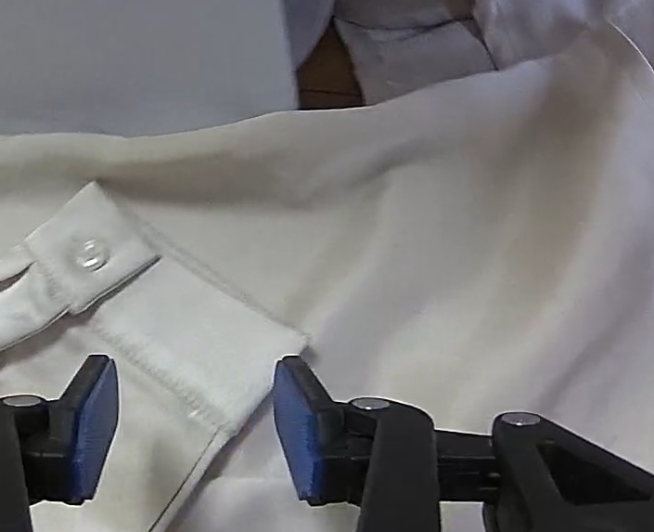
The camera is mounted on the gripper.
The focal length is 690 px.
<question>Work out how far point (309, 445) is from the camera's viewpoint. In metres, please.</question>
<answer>0.100 metres</answer>
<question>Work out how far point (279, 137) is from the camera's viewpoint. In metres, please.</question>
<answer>0.218 metres</answer>
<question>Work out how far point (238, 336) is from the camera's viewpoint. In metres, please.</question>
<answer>0.213 metres</answer>
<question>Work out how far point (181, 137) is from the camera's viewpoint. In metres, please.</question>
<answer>0.224 metres</answer>
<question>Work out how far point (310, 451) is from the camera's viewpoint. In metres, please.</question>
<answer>0.098 metres</answer>
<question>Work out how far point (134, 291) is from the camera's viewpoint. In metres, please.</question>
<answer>0.223 metres</answer>
